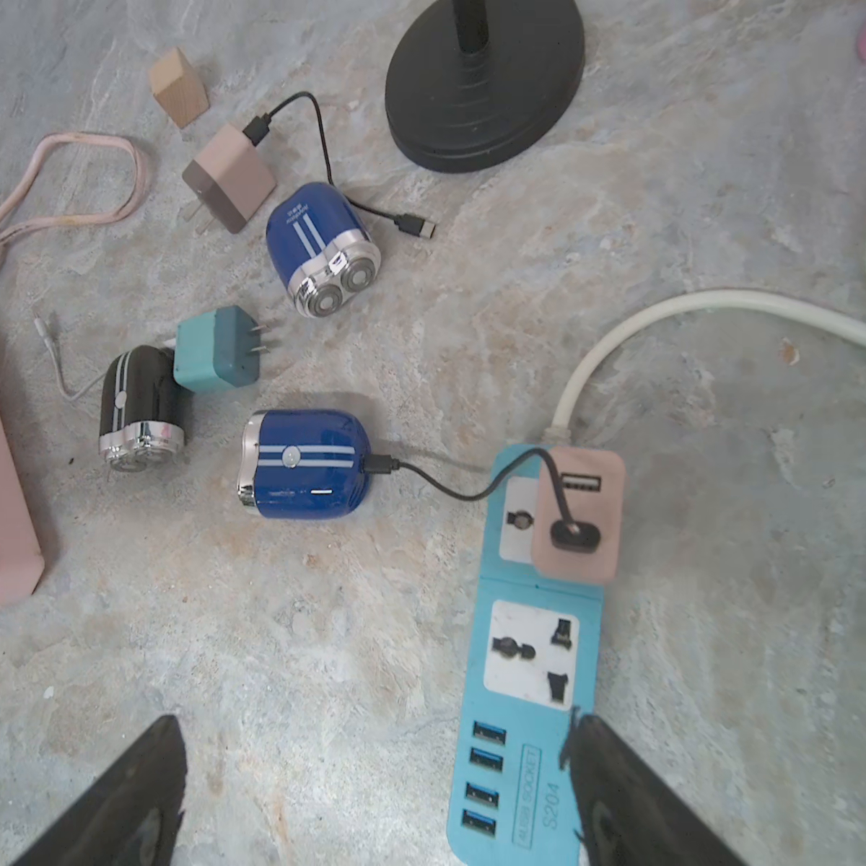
the plug @ (571, 551) left/right from fingers (cm) = right 6.3
the blue power strip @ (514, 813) left/right from fingers (cm) = right 5.4
the teal adapter left/right from fingers (cm) = left 9.8
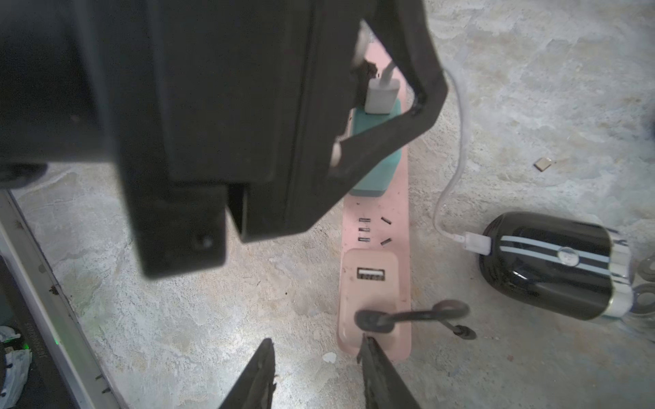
the pink power strip left/right from fingers (cm) = right 2.3
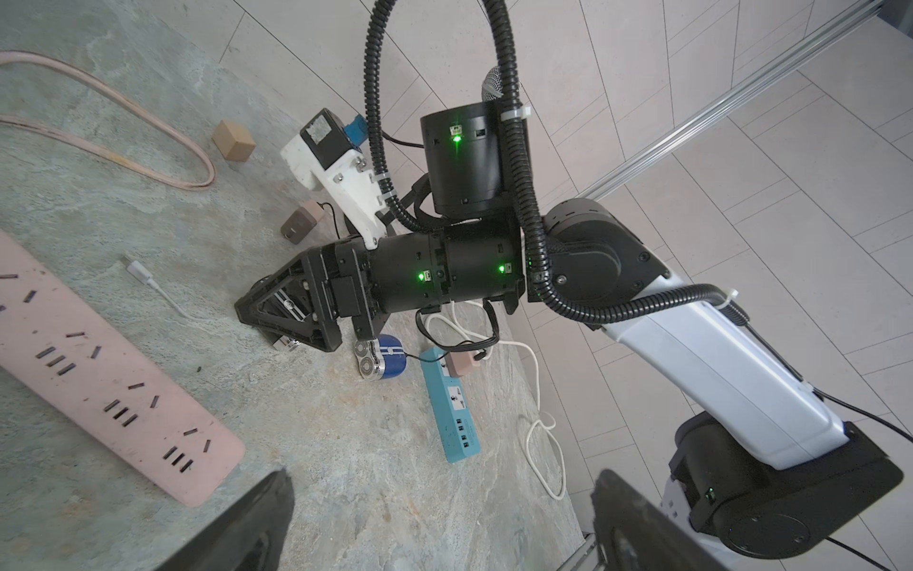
the teal power strip left/right from fingers (cm) = right 0.3
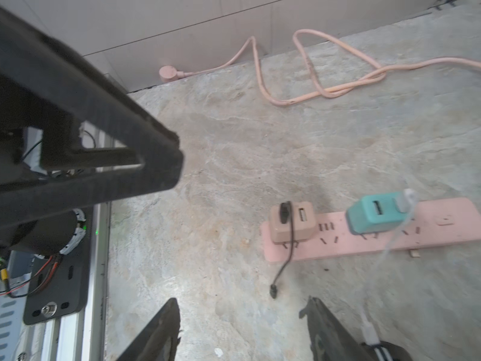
the beige charger block left/right from fingers (cm) = right 5.8
